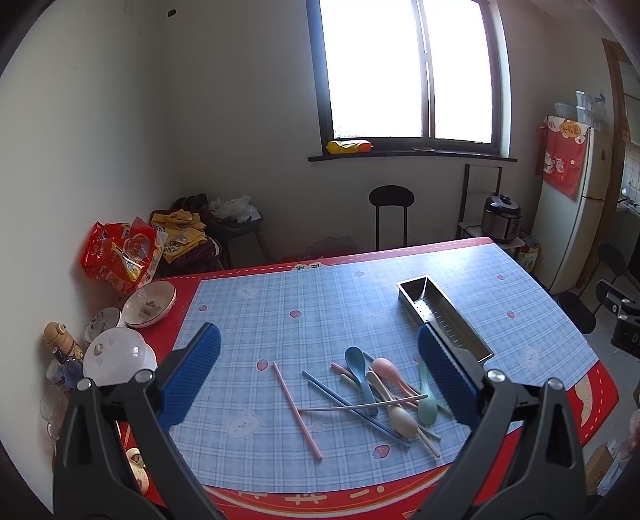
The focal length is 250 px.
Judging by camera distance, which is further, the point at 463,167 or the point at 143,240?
the point at 463,167

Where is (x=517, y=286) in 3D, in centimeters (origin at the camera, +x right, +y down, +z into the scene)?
(58.8, 8.6, 55.9)

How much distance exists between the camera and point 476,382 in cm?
6.2

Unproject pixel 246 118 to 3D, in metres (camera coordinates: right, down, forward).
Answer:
(-0.394, -0.749, 1.133)

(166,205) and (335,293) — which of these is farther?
(166,205)

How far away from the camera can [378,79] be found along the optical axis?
3.846 ft

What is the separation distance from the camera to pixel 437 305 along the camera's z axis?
0.558 metres

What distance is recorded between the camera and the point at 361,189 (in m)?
1.406

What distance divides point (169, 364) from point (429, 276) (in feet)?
2.049

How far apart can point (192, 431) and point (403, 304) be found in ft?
1.815

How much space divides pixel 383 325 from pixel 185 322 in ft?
1.695

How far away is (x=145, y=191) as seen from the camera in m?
0.890

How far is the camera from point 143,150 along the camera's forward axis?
2.793 ft

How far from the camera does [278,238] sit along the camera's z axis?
4.908ft

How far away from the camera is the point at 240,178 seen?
1.292m

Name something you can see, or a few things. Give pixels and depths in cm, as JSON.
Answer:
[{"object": "white lid", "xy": [120, 356], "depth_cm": 37.1}]

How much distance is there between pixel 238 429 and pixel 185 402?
385 millimetres

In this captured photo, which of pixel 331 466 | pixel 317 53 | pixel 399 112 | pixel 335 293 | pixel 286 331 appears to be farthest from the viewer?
pixel 399 112
